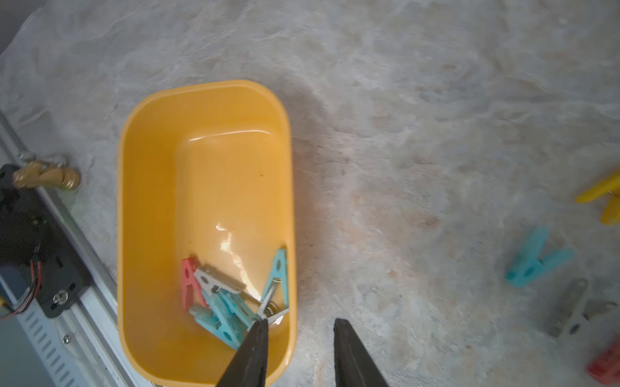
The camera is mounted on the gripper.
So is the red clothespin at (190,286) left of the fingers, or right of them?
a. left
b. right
a.
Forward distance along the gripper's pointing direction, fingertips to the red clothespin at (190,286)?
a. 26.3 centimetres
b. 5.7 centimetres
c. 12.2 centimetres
c.
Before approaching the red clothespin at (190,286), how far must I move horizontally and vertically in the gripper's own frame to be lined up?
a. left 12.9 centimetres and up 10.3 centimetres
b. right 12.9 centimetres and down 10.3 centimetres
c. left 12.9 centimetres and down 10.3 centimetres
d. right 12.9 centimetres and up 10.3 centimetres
c.
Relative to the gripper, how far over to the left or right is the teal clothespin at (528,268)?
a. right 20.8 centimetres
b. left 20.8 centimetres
a.
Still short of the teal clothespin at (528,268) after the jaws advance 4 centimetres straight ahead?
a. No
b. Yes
b.
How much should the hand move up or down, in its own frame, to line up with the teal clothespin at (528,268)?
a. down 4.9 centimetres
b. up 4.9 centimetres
a.
